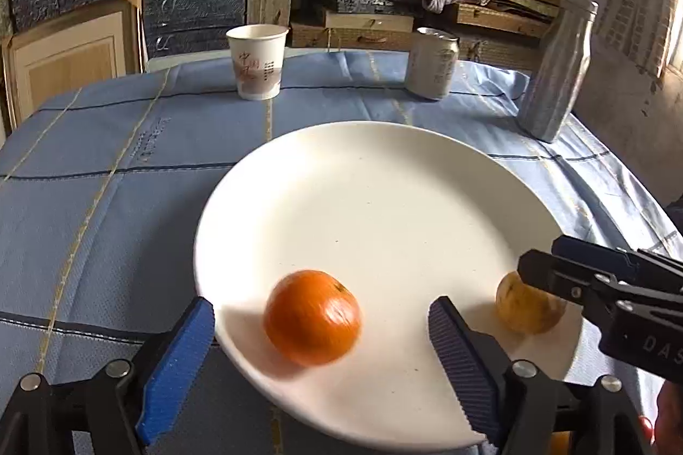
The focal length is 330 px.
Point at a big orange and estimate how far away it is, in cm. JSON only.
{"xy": [312, 319], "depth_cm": 13.2}
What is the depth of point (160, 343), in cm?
8.3
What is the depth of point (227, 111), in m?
0.361
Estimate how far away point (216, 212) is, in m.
0.198
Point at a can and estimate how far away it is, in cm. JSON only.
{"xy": [432, 60], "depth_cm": 37.2}
